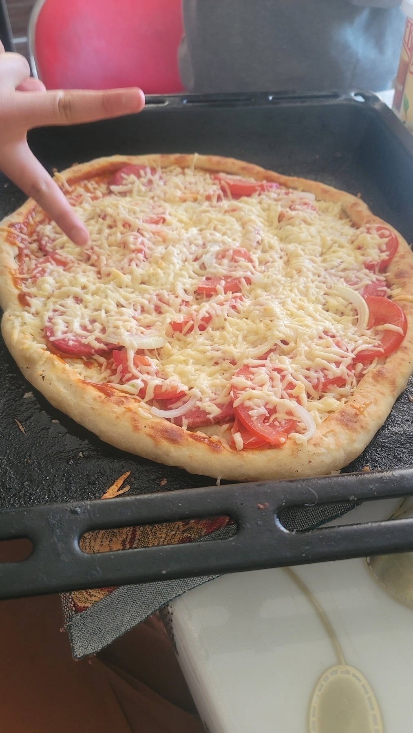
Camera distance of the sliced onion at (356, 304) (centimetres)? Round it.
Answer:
around 55 centimetres
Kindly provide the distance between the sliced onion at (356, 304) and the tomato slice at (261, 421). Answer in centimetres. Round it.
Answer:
around 14 centimetres
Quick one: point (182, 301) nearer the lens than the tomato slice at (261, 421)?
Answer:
nope
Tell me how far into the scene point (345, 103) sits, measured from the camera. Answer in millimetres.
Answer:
around 708 millimetres
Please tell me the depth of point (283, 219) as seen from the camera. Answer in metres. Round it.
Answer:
around 0.63 metres
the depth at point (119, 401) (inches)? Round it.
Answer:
around 19 inches
